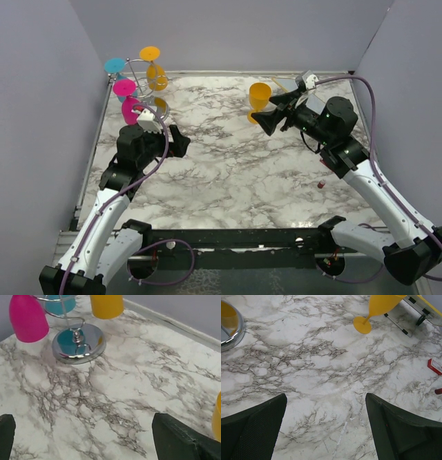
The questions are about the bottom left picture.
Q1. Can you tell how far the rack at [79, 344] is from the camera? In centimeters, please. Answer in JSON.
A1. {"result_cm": 70}

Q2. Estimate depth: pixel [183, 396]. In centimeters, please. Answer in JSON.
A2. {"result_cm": 58}

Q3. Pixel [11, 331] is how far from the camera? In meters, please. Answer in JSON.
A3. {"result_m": 0.82}

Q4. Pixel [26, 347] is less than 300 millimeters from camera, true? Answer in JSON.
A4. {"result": false}

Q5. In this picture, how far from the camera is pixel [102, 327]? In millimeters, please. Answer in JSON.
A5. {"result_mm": 762}

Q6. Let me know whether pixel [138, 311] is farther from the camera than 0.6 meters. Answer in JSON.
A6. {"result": true}

